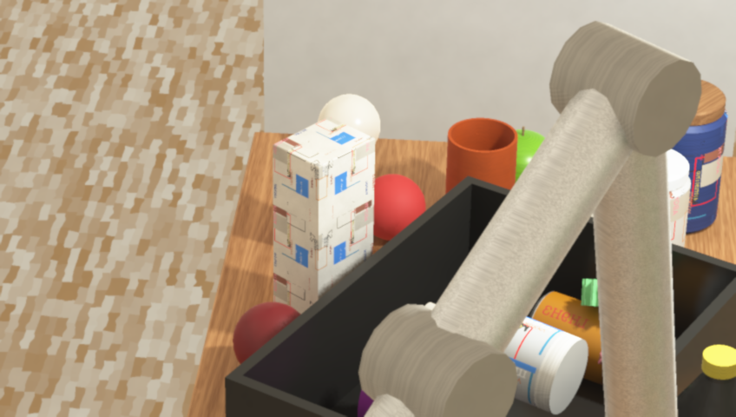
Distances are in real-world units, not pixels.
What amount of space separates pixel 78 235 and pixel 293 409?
202.7 cm

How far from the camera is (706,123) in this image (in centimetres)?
236.2

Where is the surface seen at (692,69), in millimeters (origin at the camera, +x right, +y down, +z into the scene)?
(209, -90, 1539)

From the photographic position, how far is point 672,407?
1715mm

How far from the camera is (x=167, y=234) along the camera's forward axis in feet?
12.97

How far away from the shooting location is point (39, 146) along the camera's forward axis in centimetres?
419.5

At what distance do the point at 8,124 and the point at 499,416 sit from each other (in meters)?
2.88

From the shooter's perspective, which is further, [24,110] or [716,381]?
[24,110]

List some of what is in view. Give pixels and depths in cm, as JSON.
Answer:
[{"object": "ball", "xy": [395, 204], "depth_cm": 236.6}]

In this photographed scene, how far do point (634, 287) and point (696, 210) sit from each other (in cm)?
79.4

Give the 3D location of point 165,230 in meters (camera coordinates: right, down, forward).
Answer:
(-0.336, 0.037, 3.964)

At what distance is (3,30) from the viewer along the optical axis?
457.1 cm

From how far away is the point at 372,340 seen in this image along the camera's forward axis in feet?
4.87

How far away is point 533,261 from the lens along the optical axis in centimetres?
149.4

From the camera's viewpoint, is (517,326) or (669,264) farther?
(669,264)

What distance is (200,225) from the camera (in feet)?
13.06

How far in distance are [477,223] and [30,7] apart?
2521 millimetres

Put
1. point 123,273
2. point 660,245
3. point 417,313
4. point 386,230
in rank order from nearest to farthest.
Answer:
point 417,313 → point 660,245 → point 386,230 → point 123,273
